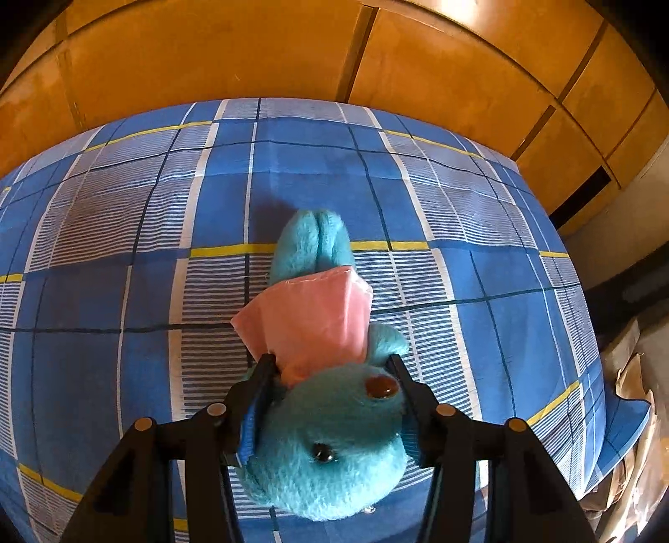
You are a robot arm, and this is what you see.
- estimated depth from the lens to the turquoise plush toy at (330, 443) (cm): 7
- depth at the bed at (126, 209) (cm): 14
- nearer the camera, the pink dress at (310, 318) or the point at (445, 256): pink dress at (310, 318)
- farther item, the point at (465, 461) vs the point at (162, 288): point at (162, 288)
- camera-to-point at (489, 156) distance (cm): 31
